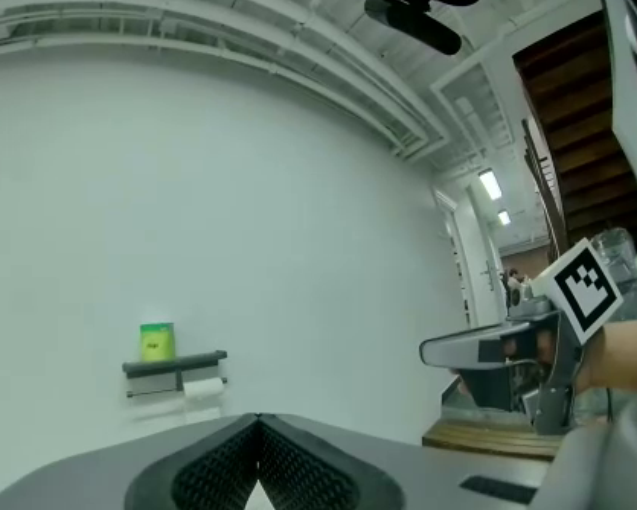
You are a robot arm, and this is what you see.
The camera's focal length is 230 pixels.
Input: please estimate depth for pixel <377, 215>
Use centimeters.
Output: 165.4 cm
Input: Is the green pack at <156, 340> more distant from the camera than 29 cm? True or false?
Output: true
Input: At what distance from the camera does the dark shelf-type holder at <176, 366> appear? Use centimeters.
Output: 48.8 cm
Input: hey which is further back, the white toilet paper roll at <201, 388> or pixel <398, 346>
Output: pixel <398, 346>
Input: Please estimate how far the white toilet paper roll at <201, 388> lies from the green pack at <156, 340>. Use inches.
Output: 7.5 in
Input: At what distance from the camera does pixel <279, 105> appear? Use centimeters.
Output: 138.7 cm
